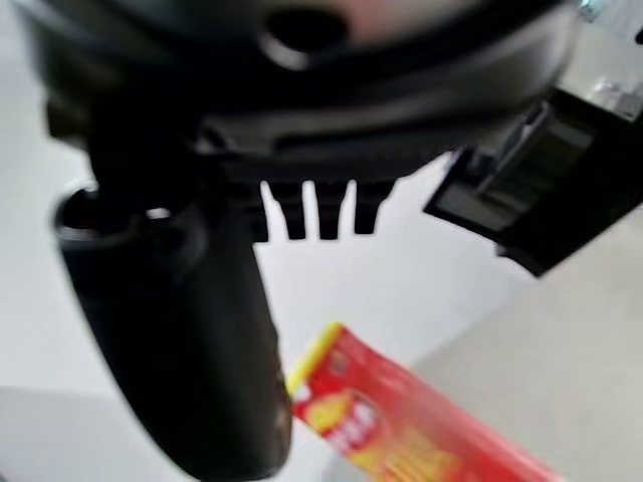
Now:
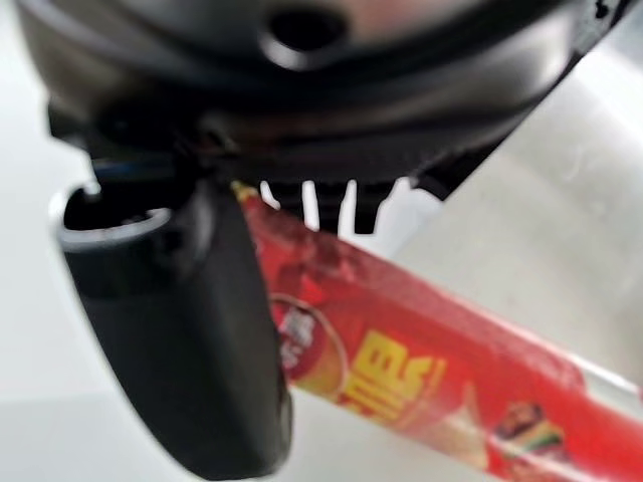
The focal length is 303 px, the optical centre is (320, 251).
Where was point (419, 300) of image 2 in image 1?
[443, 434]
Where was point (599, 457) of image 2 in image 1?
out of view
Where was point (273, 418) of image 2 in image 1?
on the gripper
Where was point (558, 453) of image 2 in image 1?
out of view
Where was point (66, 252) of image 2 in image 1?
on the gripper
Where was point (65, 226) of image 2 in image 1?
on the gripper
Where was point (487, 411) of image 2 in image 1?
out of view
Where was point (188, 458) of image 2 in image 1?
on the gripper
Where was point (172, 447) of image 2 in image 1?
on the gripper
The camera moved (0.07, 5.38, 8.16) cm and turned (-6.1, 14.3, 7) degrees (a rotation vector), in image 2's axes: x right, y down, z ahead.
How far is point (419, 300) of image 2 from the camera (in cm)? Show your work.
Match in image 1: (443, 434)
Lens distortion: small
Without the rotation = (443, 434) rotated by (6.1, -14.3, -7) degrees = (374, 372)
Shift in y = 372 - 300 = 72 px
Pixels from centre = 372 - 251 = 121 px
Depth = (focal length × move down - pixels from centre × move ahead) / shift = (303 × 5.38 - 121 × 8.16) / 72 = (1630.14 - 987.36) / 72 = 642.78 / 72 = 8.9 cm
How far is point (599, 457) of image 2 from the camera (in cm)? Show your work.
Match in image 1: out of view, so can't triangulate
Estimated depth ≈ 8.8 cm
